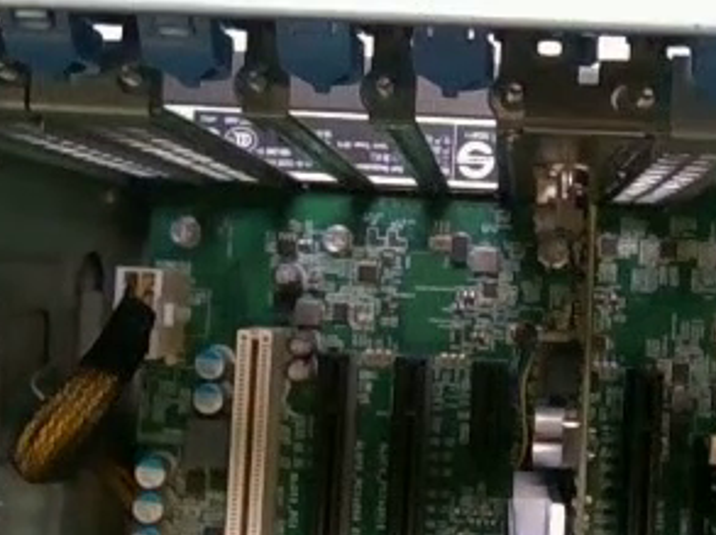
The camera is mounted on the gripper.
(1) How far do you reckon the spot at (646, 304) is from the motherboard seen at (428, 279)? Round it.
Solution: 2 in.
(2) How far do you reckon the spot at (128, 318) is from the spot at (252, 387)? Round it.
Solution: 2 in.
(3) How far do you reckon the spot at (340, 416) is from the spot at (3, 255)? Round it.
Solution: 4 in.
(4) Which object has the greater depth, the spot at (3, 255) or the motherboard seen at (428, 279)?
Solution: The motherboard seen at (428, 279).
(5) So is the spot at (345, 306) further from the camera than 5 in, would you say?
Solution: Yes.
(6) The spot at (128, 318) — depth? Round it.
Solution: 9 in.
(7) What's the range from the camera to the spot at (646, 304)? Round it.
Solution: 10 in.
(8) Tell me the distance from the viewpoint to the spot at (252, 387). Round it.
Solution: 10 in.
